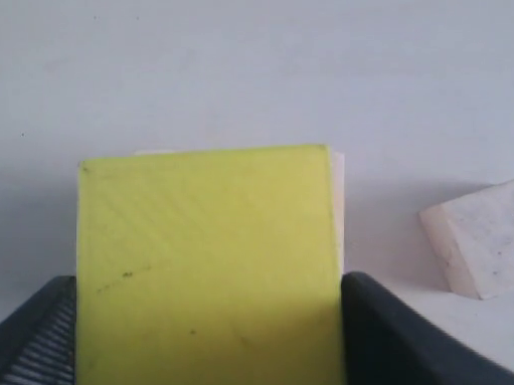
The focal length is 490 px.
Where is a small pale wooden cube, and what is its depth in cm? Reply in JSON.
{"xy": [477, 230], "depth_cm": 19.6}
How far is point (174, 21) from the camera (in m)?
0.280
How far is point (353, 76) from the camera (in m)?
0.254
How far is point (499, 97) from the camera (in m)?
0.238
